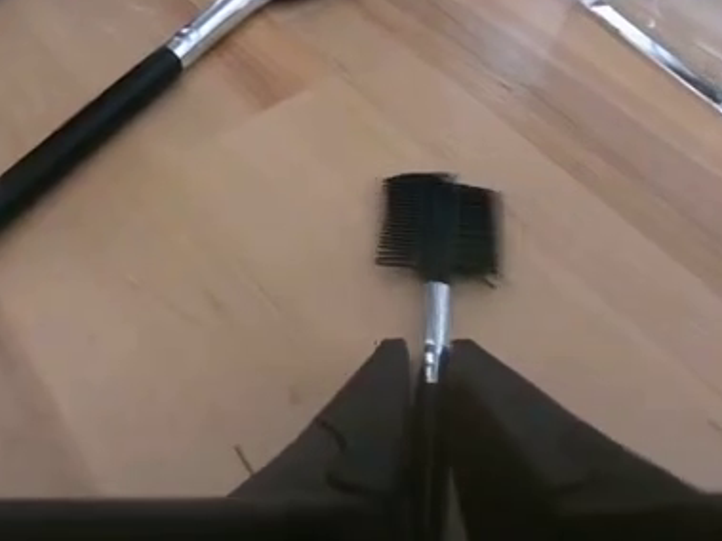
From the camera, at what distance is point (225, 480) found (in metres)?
0.108

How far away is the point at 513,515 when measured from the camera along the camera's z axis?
0.072 m

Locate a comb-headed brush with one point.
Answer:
(435,248)

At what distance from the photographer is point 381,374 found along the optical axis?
0.294 feet

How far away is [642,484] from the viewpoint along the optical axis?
61mm

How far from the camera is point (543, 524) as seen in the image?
0.064 meters

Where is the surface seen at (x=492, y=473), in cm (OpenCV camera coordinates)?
(1.7, 2.6, 7.9)

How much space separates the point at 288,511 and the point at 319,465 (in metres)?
0.030

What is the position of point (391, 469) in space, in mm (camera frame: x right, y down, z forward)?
(3, 21, 65)

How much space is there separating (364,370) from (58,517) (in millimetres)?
59

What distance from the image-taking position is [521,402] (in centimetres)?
8.0

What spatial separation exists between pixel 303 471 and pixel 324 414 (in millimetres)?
13

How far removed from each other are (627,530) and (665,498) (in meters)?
0.012

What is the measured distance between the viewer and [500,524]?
77 mm

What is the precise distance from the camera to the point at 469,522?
92 millimetres
